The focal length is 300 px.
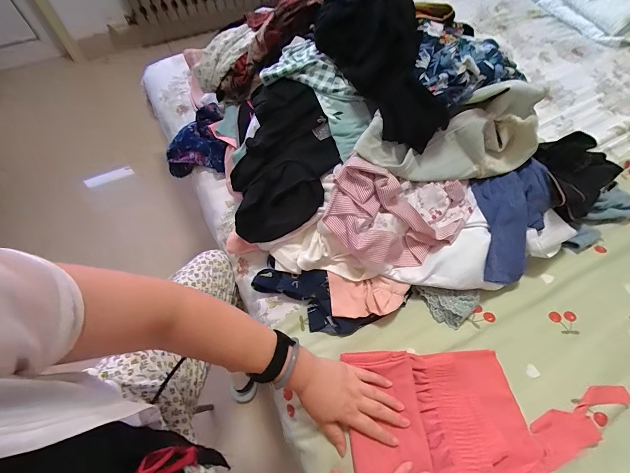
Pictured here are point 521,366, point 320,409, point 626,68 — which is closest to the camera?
point 320,409

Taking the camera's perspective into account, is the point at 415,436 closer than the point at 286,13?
Yes

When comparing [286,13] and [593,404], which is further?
[286,13]

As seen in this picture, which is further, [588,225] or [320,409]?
[588,225]

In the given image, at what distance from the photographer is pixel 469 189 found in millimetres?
567

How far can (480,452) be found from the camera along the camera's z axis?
41.0 cm

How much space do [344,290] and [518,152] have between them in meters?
0.40

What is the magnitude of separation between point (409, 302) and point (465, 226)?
0.549ft

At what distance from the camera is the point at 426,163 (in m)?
0.54

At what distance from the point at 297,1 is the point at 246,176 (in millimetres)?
398

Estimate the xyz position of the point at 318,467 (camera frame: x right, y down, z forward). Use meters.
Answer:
(0.004, 0.340, 0.447)

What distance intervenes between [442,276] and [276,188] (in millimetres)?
327

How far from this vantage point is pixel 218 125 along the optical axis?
2.372ft

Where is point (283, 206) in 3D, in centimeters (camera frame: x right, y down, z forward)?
(-5.5, -5.2, 53.4)

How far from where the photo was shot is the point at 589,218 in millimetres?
630

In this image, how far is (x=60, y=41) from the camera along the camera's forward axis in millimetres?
1531

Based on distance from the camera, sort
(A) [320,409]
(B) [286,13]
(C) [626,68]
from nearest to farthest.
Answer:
(A) [320,409], (B) [286,13], (C) [626,68]

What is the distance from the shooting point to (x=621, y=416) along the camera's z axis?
465 mm

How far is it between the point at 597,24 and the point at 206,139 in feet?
4.72

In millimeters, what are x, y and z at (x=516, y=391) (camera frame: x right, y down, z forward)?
(315, 243, 474)

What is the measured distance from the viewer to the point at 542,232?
1.776 ft

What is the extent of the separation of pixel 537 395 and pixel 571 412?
0.152 feet

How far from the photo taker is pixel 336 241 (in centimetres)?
50.9
